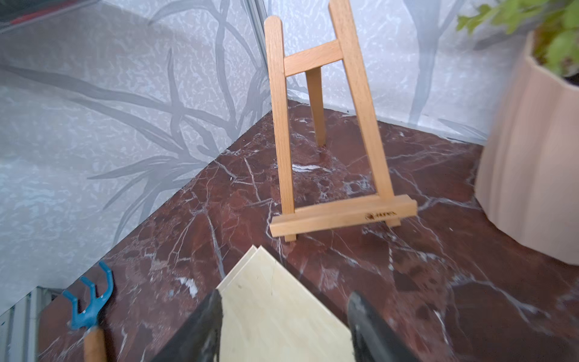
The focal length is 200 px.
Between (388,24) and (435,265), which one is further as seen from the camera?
(388,24)

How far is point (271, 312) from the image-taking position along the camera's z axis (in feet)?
0.880

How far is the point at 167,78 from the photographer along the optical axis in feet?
1.460

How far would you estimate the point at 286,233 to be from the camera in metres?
0.289

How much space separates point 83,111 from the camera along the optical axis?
374 mm

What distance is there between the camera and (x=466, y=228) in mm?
272

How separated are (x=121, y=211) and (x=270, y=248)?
388 millimetres

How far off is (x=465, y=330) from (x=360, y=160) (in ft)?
0.857

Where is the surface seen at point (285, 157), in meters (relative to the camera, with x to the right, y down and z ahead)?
(0.004, -0.030, 0.271)

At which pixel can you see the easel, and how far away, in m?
(341, 216), 0.271 m

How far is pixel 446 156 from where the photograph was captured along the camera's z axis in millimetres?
346

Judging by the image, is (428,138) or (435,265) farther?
(428,138)

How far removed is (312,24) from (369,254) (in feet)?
1.497

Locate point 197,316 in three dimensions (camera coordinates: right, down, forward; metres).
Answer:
(-0.031, 0.045, 0.074)

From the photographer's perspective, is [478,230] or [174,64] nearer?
[478,230]

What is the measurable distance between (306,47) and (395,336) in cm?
55.9

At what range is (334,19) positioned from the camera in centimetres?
21.4

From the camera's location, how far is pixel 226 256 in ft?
1.129
